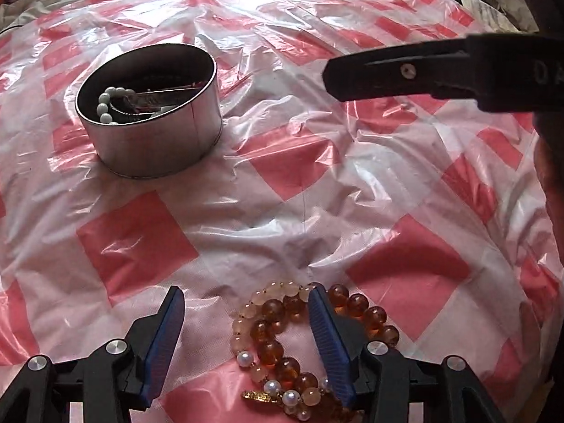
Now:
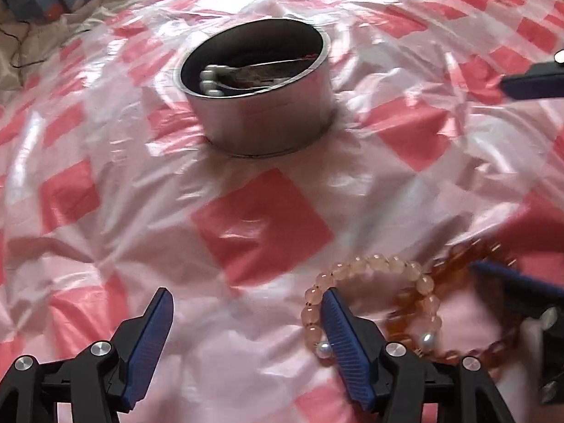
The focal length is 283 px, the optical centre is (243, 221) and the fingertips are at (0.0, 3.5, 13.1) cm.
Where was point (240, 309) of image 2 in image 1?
[113, 317]
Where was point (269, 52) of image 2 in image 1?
[169, 76]
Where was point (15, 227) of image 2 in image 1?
out of view
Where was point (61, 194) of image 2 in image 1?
out of view
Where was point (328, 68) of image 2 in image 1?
[217, 96]
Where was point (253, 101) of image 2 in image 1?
[135, 130]
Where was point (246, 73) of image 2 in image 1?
[135, 99]
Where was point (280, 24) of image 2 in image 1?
[179, 50]
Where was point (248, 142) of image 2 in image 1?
[131, 164]
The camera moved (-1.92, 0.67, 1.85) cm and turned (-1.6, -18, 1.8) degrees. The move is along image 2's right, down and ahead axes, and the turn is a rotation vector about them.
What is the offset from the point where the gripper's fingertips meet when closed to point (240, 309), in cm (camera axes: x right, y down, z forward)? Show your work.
In image 1: (113, 317)
Lens distortion: too large to triangulate
Estimated depth ≈ 12.5 cm
Right of the camera = (x − centre x) × depth / focal length = (240 − 243) × 12.5 / 283 = -0.1 cm
Down from the camera = (y − centre y) × depth / focal length = (309 − 221) × 12.5 / 283 = 3.9 cm
Offset = (right, down, depth) − fingertips = (-0.1, 3.9, 12.5) − (0.0, 3.5, 13.1) = (-0.1, 0.4, -0.6) cm
Between the fingers? yes
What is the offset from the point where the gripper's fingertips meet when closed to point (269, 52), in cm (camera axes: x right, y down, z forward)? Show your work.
In image 1: (169, 76)
Lens distortion: too large to triangulate
Estimated depth ≈ 18.4 cm
Right of the camera ≈ 1.9 cm
Down from the camera ≈ -12.6 cm
Offset = (right, down, depth) − fingertips = (1.9, -12.6, 18.4) − (0.0, 3.5, 13.1) = (1.9, -16.1, 5.3) cm
Between the fingers? no
